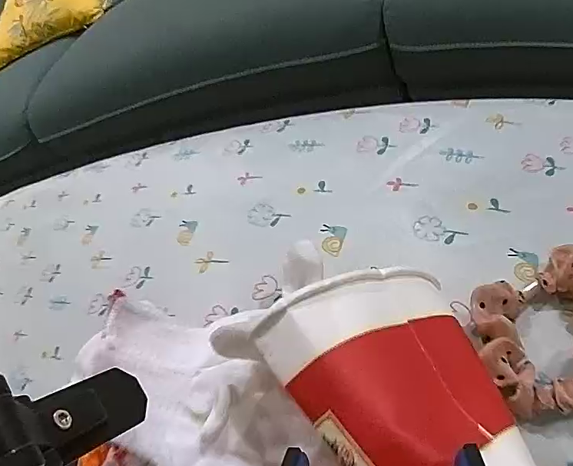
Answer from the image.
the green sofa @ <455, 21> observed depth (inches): 22.2
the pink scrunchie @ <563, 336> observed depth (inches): 6.7
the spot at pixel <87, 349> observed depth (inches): 7.8
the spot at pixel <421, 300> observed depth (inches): 6.2
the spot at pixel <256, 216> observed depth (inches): 11.0
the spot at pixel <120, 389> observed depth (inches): 5.3
